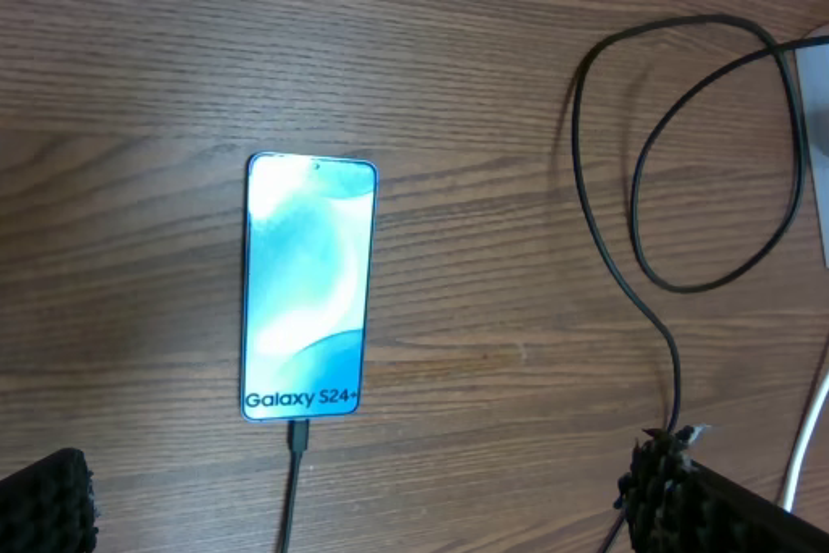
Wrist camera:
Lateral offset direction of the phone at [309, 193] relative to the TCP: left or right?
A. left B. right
A. left
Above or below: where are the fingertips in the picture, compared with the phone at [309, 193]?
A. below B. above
A. below
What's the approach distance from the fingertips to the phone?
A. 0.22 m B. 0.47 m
A. 0.22 m
